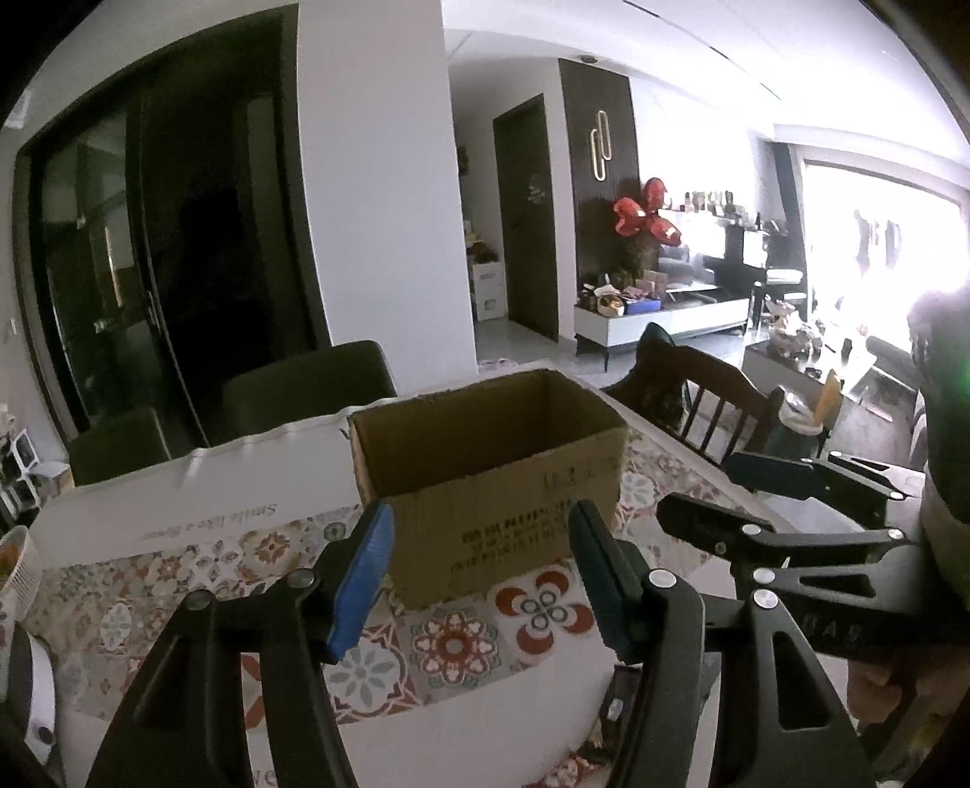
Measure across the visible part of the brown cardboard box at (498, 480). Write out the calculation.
Physical size ~ 20.2 cm
Edge pixels: (474, 384), (522, 573)
Size in the image = sqrt((522 - 474)**2 + (573 - 384)**2) = 195 px
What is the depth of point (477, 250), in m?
3.61
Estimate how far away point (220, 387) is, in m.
1.35
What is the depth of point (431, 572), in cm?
30.0
